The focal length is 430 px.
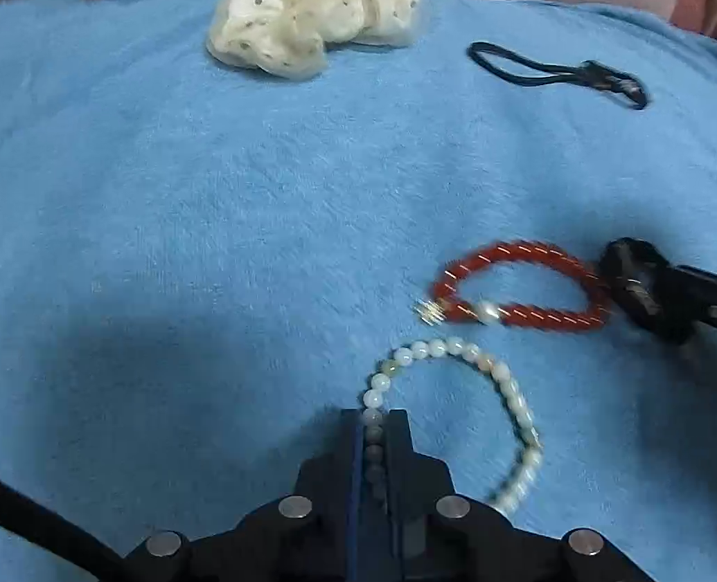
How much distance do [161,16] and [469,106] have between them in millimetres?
238

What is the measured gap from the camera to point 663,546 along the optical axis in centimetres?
9.8

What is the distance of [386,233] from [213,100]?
114 millimetres

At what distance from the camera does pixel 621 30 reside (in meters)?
0.334

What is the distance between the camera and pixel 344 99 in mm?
191

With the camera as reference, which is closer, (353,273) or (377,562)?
(377,562)

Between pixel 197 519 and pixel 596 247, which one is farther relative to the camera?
pixel 596 247

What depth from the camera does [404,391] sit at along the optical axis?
123mm

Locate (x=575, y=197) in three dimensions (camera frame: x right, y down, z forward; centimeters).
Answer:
(9.8, -4.4, 17.2)

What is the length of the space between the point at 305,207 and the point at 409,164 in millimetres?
49

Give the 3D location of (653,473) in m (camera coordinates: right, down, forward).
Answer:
(0.104, 0.063, 0.113)

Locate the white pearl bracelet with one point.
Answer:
(506,396)

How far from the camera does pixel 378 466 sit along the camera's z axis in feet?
0.361

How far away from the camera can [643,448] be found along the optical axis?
118mm

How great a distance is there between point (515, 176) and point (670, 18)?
50.5 cm

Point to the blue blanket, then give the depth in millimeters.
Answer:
[170, 237], 142 millimeters

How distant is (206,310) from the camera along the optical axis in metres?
0.130

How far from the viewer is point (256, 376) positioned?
0.121 metres

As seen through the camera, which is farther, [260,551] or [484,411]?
[484,411]
